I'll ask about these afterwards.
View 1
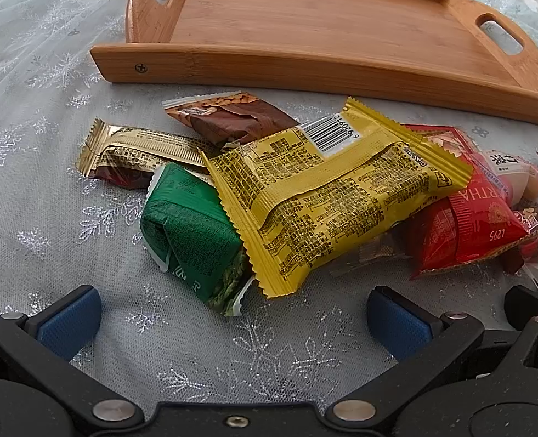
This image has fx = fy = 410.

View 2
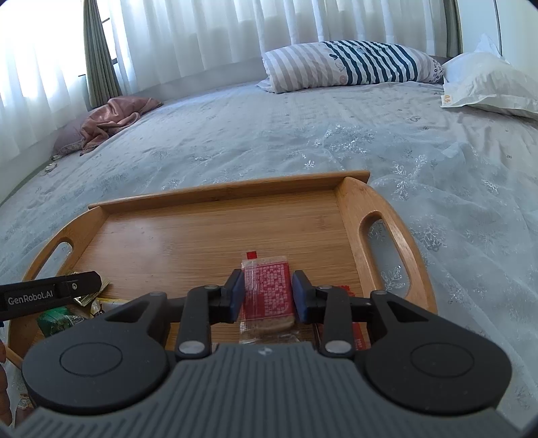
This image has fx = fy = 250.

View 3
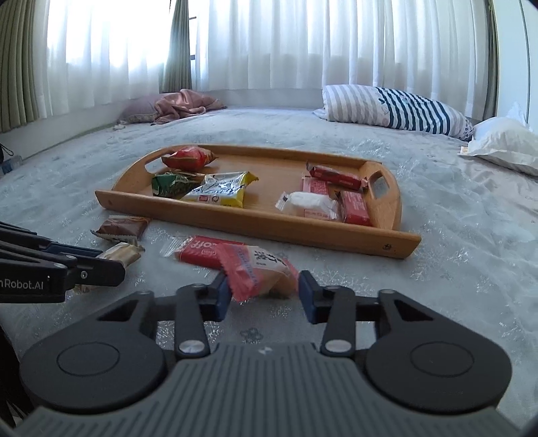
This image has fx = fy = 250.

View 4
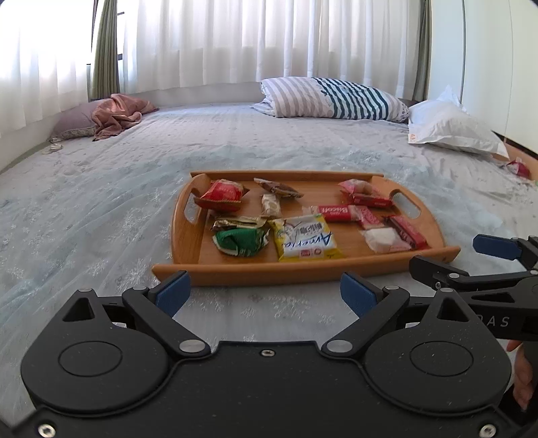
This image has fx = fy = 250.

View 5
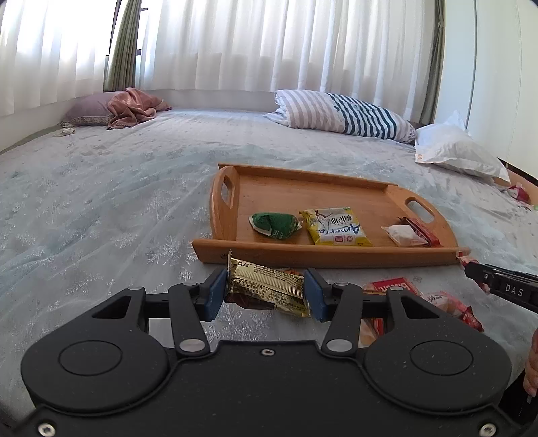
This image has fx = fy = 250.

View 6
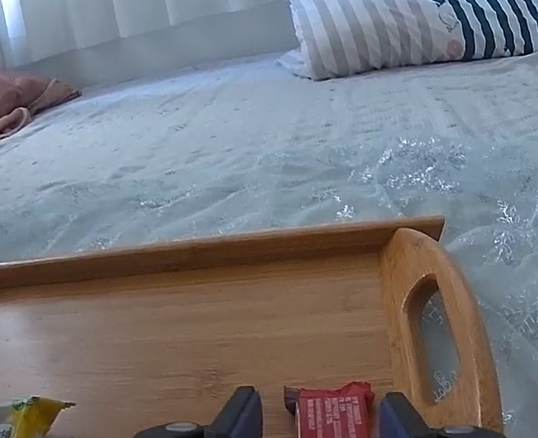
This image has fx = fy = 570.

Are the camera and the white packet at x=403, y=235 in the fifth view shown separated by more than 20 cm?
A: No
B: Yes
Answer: B
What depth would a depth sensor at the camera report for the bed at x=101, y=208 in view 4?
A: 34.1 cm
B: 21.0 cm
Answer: A
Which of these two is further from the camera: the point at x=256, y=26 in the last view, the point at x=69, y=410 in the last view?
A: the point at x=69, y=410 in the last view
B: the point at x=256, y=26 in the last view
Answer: B
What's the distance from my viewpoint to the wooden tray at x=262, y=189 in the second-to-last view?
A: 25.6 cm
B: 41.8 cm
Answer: B
